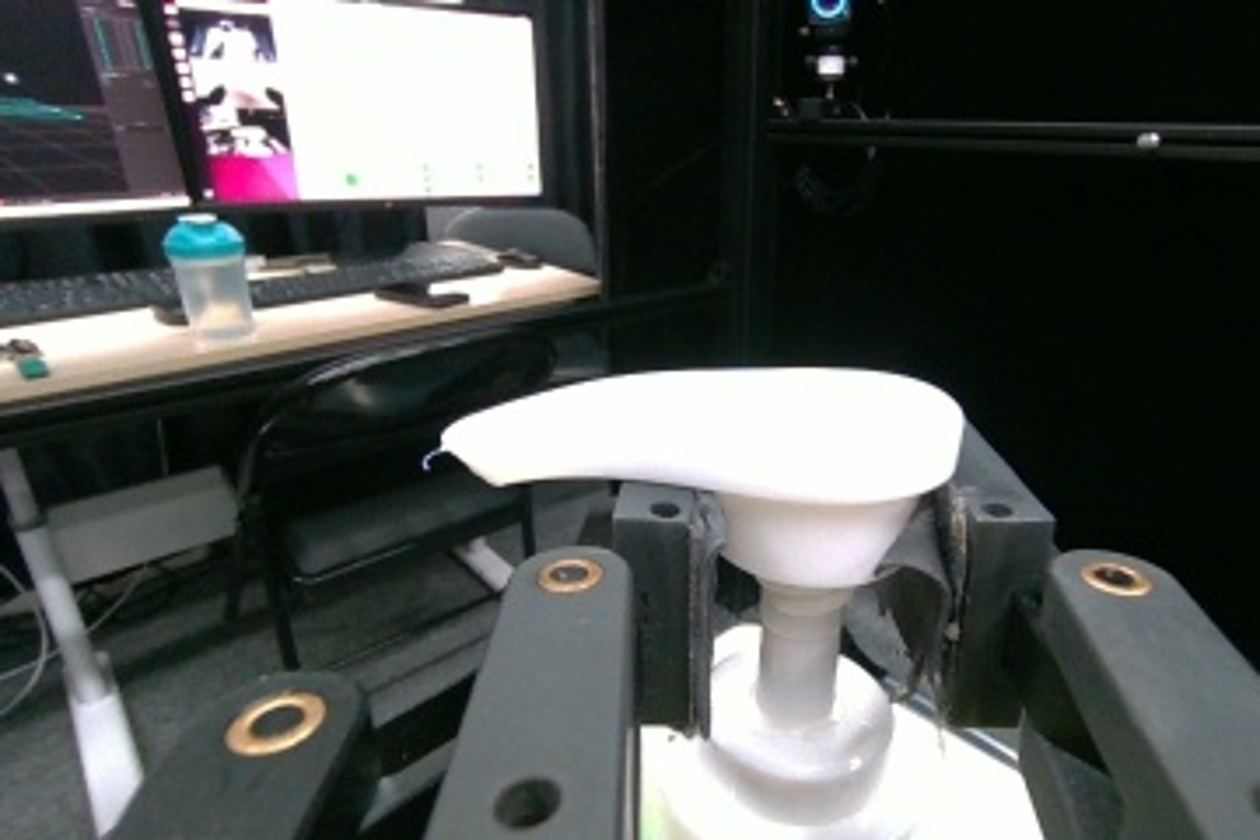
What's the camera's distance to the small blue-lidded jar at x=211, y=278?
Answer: From where the picture was taken, the small blue-lidded jar at x=211, y=278 is about 38.8 inches away.
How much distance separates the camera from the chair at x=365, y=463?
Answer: From the viewpoint of this photo, the chair at x=365, y=463 is 51.1 inches away.
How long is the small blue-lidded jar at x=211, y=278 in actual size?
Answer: End to end, the small blue-lidded jar at x=211, y=278 spans about 6.2 inches.
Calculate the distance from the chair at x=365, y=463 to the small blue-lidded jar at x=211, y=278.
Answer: The distance of the chair at x=365, y=463 from the small blue-lidded jar at x=211, y=278 is about 16.2 inches.
